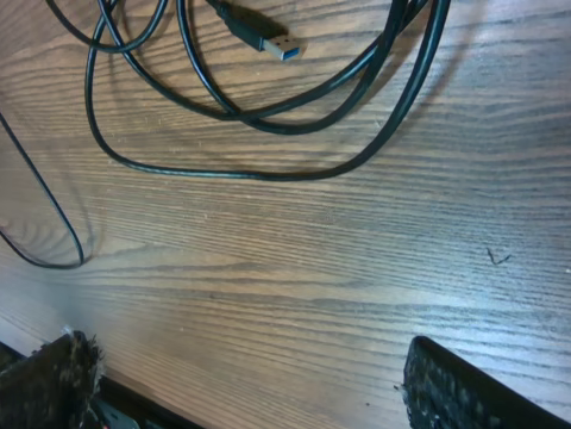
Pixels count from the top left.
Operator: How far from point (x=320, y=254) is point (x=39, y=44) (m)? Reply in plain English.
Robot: Between point (x=39, y=44) and point (x=320, y=254), the distance is 0.269 m.
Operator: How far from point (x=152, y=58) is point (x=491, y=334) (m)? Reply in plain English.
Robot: Between point (x=491, y=334) and point (x=152, y=58), the distance is 0.243 m.
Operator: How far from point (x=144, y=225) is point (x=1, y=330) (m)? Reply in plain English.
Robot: Between point (x=1, y=330) and point (x=144, y=225), the distance is 0.520 m.
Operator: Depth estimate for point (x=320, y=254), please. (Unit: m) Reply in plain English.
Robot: Measured from the camera, point (x=320, y=254) is 0.228 m away.
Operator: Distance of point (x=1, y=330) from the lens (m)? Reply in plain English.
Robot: From where the picture was taken, point (x=1, y=330) is about 0.617 m away.
